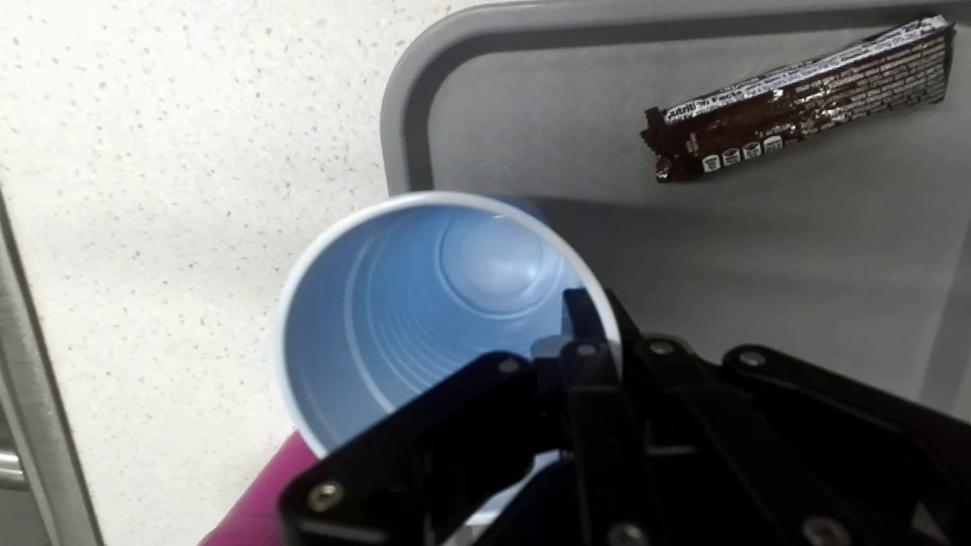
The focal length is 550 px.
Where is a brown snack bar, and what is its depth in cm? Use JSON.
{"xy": [736, 123], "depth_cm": 24.2}
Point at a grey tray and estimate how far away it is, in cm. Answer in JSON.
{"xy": [800, 255], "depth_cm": 28.8}
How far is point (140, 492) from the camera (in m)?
0.402
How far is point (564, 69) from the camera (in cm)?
26.0
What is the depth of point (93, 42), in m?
0.274
